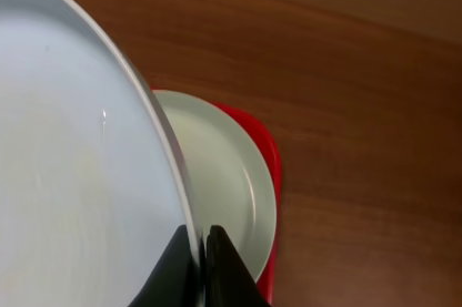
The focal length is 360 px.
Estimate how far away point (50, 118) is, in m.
0.13
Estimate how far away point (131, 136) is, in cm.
11.9
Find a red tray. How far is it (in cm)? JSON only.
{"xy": [259, 133], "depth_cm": 32.7}
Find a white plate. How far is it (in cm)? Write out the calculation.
Pixel: (229, 173)
Edge pixels: (201, 99), (258, 277)
Size in pixels = sqrt((258 - 201)**2 + (277 - 99)**2) = 187 px
Physical size ~ 14.9 cm
Distance = focal length * physical size / size in pixels = 360 * 14.9 / 187 = 28.7 cm
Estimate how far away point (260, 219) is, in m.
0.30
